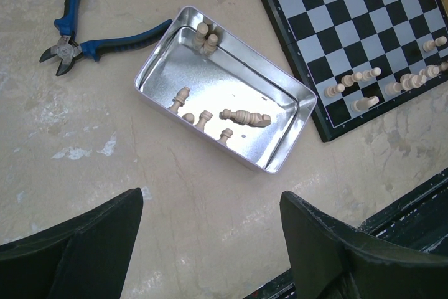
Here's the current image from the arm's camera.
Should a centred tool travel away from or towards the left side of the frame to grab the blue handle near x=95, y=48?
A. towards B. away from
A

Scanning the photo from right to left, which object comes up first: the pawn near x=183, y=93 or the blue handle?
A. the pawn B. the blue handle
A

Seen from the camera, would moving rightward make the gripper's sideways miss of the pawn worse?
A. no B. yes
B

